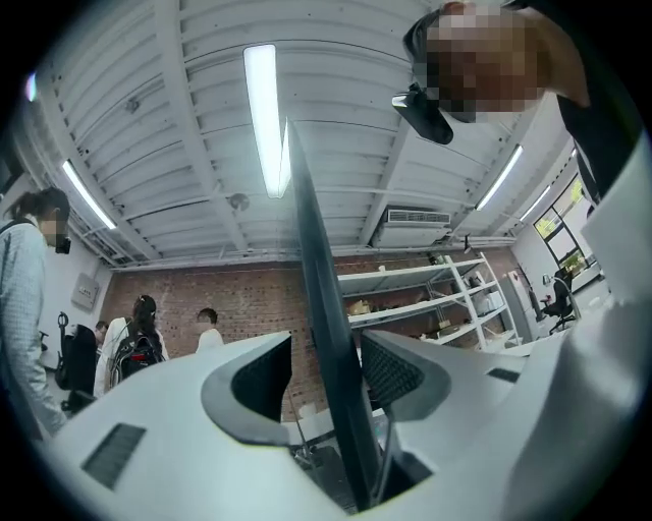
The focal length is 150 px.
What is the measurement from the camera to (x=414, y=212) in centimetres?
203.4

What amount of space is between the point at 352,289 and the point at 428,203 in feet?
6.164

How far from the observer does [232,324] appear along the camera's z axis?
174.4 cm

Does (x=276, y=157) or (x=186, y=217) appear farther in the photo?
(x=186, y=217)

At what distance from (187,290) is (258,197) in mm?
1813

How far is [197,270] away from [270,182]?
2.037m

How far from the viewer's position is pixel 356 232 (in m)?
2.588

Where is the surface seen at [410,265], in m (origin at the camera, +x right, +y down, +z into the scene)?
(1.472, 0.110, 2.576)

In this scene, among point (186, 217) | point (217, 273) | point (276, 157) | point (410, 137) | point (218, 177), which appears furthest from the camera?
point (217, 273)

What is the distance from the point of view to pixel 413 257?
266.3cm

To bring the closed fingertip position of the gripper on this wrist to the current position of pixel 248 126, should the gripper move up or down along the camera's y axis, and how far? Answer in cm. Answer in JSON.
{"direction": "up", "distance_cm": 127.2}

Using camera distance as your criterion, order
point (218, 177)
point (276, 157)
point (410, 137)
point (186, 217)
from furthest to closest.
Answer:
point (186, 217) → point (218, 177) → point (410, 137) → point (276, 157)

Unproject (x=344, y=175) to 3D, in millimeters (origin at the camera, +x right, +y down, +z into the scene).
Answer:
(195, -985, 1670)

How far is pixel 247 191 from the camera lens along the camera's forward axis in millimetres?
1626

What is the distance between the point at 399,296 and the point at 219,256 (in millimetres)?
2815

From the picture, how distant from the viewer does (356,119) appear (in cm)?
114.5

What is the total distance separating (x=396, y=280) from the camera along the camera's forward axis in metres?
1.908

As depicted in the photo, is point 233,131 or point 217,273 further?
point 217,273

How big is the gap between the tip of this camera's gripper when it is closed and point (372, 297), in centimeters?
216.5

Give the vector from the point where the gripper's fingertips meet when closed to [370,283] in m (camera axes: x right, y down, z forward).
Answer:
(0.510, 0.248, 1.733)

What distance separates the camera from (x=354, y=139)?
132.2 centimetres

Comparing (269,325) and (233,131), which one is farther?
(269,325)

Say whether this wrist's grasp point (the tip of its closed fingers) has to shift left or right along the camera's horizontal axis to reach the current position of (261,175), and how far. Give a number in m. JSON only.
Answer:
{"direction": "left", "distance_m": 0.747}

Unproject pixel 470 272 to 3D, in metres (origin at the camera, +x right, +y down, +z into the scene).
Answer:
(2.687, 0.251, 2.294)

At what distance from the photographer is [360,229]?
253.4cm

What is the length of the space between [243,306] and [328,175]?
6.555ft

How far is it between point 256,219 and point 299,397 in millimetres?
2348
